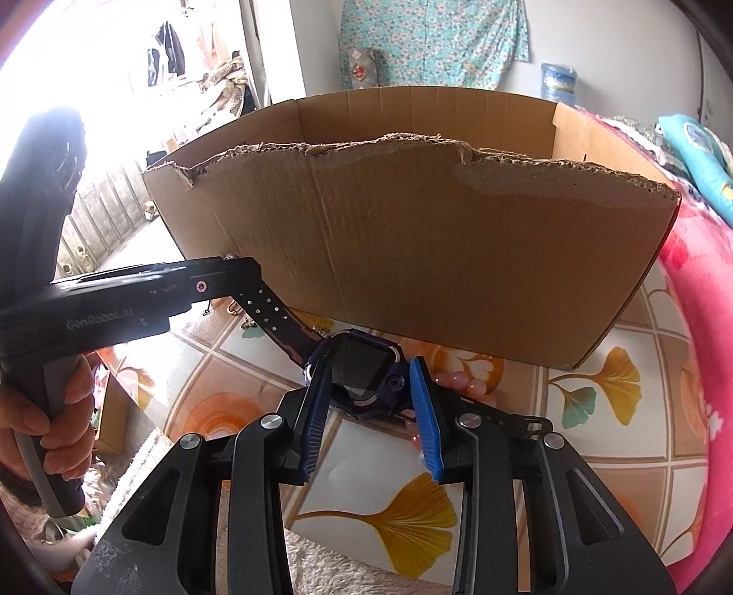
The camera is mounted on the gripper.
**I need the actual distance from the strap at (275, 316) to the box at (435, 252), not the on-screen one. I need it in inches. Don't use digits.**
Three inches

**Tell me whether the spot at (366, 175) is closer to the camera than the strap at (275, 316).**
Yes

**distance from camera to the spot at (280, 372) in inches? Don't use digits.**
Six inches

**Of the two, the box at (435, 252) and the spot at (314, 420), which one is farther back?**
The box at (435, 252)

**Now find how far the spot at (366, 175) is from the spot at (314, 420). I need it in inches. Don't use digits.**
Three inches

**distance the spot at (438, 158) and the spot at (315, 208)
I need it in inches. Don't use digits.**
Two inches

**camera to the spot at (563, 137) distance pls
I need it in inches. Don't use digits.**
Eight inches

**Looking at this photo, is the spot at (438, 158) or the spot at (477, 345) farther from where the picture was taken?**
The spot at (477, 345)

